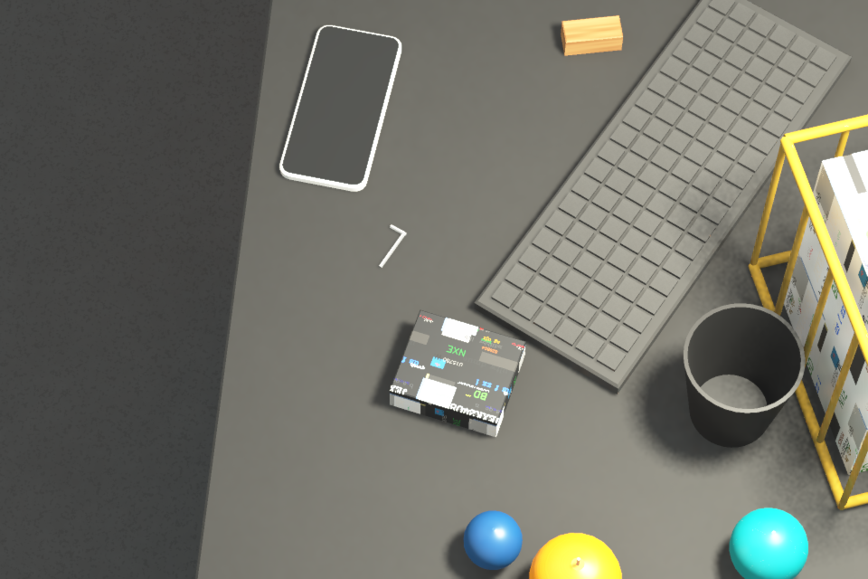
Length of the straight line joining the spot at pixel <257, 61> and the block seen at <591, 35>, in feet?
around 3.0ft
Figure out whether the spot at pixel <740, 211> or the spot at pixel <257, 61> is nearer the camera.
the spot at pixel <740, 211>
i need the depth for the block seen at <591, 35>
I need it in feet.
around 6.5ft
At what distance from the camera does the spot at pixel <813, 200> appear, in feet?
around 5.6ft
